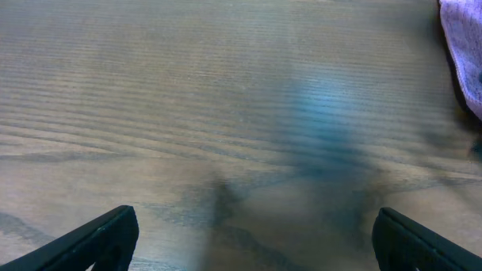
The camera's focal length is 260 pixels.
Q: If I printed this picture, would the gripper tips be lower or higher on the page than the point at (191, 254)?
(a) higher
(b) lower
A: a
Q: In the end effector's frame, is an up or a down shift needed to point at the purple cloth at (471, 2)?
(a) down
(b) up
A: b
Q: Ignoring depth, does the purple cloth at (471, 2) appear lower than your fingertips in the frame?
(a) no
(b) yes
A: a
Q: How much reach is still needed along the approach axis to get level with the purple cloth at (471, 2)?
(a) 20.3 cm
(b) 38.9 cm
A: a
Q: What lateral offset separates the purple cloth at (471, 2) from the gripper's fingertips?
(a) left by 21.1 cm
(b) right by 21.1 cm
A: b
